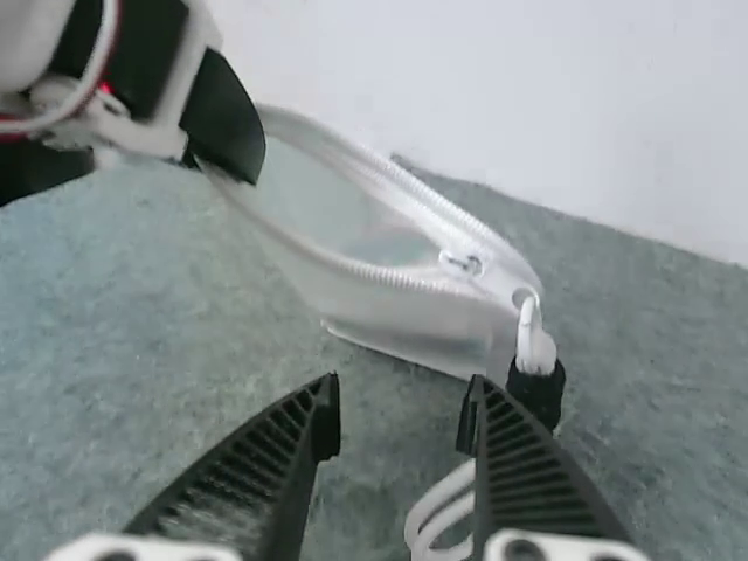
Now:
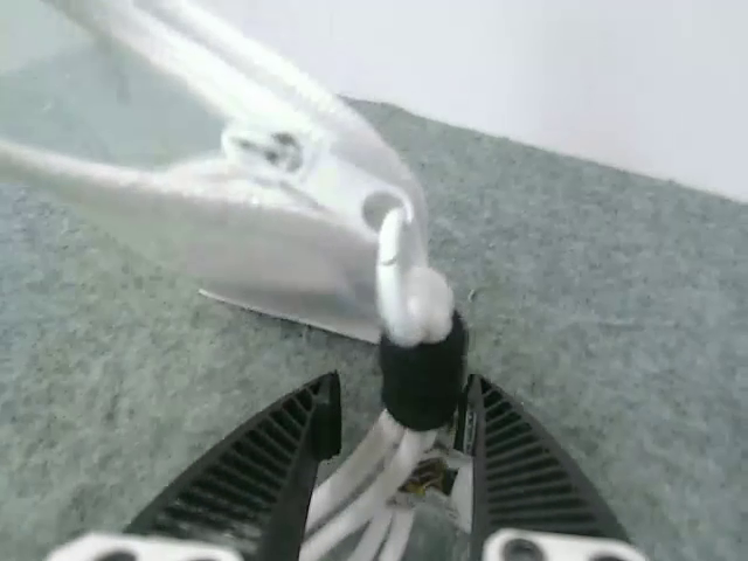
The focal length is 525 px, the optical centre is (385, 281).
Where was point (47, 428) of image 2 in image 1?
[218, 423]
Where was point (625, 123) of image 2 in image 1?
[693, 211]
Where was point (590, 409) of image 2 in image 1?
[651, 451]
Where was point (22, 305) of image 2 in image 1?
[193, 331]
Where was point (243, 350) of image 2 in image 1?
[362, 378]
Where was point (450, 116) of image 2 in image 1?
[534, 197]
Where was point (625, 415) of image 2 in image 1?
[682, 459]
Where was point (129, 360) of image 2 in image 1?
[276, 378]
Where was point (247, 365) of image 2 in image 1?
[365, 390]
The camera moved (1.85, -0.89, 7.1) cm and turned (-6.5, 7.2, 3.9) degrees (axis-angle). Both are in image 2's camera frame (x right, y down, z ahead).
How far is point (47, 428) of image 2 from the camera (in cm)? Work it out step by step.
In image 1: (218, 423)
Lens distortion: small
Without the rotation = (218, 423) rotated by (6.5, -7.2, -3.9) degrees = (156, 379)
Shift in x = 156 - 47 = 109 px
Pixels from centre = 156 - 385 = -229 px
Depth = (focal length * move right - pixels from centre * move ahead) / shift = (525 * 1.85 - (-229) * 7.1) / 109 = (971.25 - (-1625.9)) / 109 = 2597.15 / 109 = 23.8 cm
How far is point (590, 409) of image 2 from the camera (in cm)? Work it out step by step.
In image 1: (651, 451)
Lens distortion: small
Without the rotation = (651, 451) rotated by (6.5, -7.2, -3.9) degrees = (575, 365)
Shift in y = 365 - 409 = -44 px
Pixels from centre = 365 - 281 = 84 px
Depth = (focal length * move down - pixels from centre * move ahead) / shift = (525 * (-0.89) - 84 * 7.1) / (-44) = (-467.25 - 596.4) / (-44) = -1063.65 / (-44) = 24.2 cm
